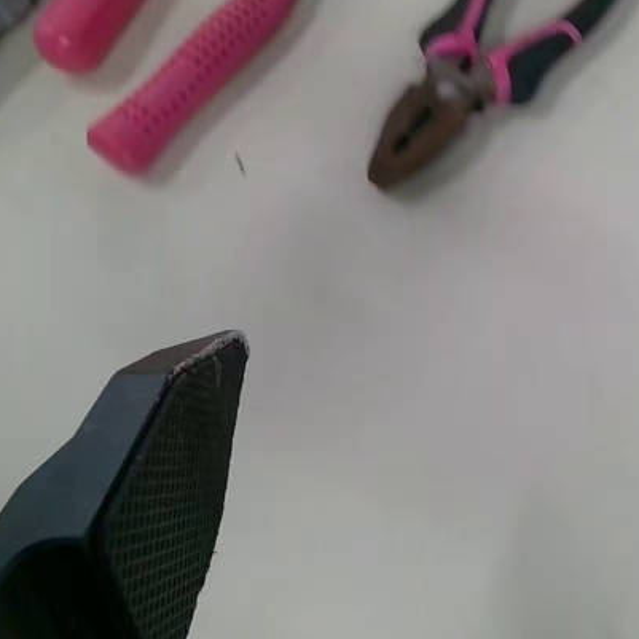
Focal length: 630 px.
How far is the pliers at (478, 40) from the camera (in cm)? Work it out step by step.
Real span ≈ 4.6 cm
Edge pixels: (444, 13), (538, 89)
Apparent span = sqrt((538 - 444)^2 + (89 - 13)^2) = 121 px
Distance = focal length * real span / apparent span = 630 * 4.6 / 121 = 24.0 cm
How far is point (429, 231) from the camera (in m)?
0.21
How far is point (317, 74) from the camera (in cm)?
23.4
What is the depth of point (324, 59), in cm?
23.7
